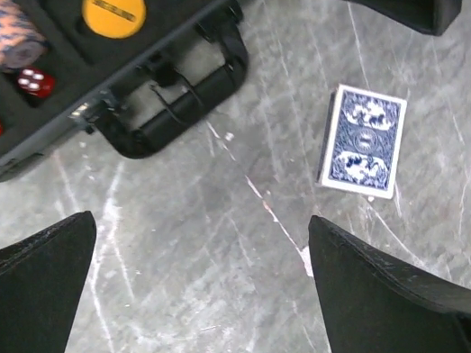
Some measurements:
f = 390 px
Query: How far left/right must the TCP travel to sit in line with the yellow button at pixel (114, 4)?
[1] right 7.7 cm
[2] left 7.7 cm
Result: [2]
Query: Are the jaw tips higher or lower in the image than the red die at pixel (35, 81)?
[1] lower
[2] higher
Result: [1]
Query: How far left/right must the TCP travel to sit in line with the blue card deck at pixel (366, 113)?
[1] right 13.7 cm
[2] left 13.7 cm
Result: [1]
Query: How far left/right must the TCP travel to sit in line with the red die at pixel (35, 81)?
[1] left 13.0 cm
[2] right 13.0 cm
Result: [1]
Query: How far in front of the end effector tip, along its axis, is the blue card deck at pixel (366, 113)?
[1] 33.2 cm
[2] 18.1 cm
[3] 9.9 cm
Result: [2]
